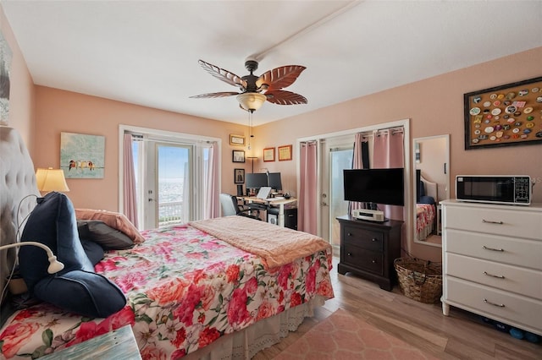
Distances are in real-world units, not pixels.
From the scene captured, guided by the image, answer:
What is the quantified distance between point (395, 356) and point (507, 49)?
2889mm

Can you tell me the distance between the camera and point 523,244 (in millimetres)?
1746

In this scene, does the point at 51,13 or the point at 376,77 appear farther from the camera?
the point at 376,77

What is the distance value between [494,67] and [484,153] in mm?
875

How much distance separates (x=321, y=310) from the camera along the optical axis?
2207 mm

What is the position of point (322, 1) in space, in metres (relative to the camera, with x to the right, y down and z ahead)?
(0.35, -1.23, 1.50)

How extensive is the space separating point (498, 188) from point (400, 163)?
1.05 metres

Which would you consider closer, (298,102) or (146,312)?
(146,312)

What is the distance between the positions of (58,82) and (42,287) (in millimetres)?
3035

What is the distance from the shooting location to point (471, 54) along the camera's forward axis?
214 cm

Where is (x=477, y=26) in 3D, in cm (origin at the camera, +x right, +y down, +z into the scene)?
(166, -124, 175)

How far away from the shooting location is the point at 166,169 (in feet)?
13.7

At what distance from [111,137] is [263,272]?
10.7 ft

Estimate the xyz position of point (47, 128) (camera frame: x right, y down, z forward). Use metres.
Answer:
(-2.98, -0.70, 2.91)

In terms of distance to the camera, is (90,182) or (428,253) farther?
(90,182)

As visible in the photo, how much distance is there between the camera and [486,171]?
89.0 inches

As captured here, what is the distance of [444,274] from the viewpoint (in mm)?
2115

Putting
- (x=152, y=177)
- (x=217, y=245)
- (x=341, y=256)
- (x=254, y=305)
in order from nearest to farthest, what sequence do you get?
(x=254, y=305) → (x=217, y=245) → (x=341, y=256) → (x=152, y=177)

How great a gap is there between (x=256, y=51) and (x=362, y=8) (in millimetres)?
962

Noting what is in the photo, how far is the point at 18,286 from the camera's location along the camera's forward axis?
3.40ft

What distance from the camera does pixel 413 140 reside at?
276 cm

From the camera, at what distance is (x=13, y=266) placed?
1128 mm

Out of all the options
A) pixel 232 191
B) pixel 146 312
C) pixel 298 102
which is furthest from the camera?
pixel 232 191
